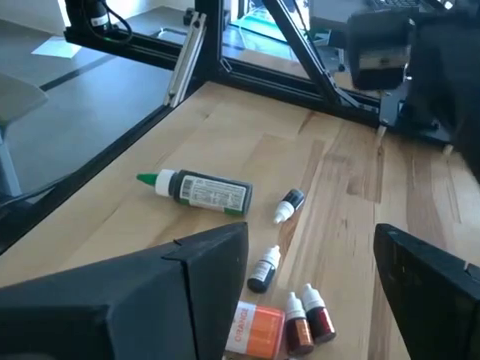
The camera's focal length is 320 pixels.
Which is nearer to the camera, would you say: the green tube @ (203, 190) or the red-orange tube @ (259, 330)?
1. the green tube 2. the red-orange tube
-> 2.
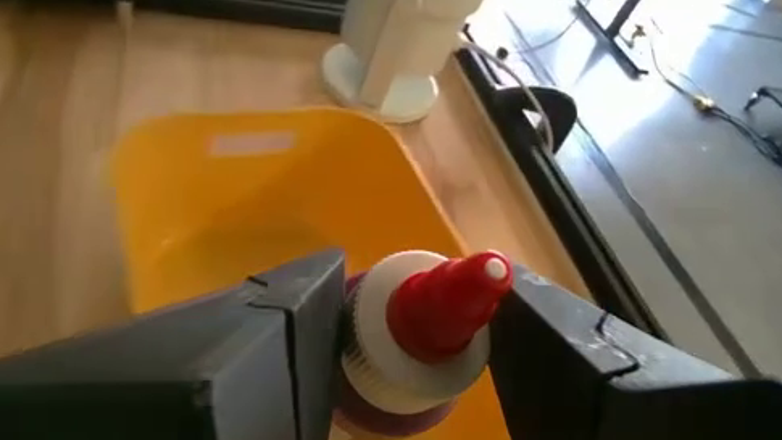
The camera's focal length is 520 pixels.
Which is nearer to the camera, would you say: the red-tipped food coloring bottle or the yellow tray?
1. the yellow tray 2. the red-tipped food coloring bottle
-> 2.
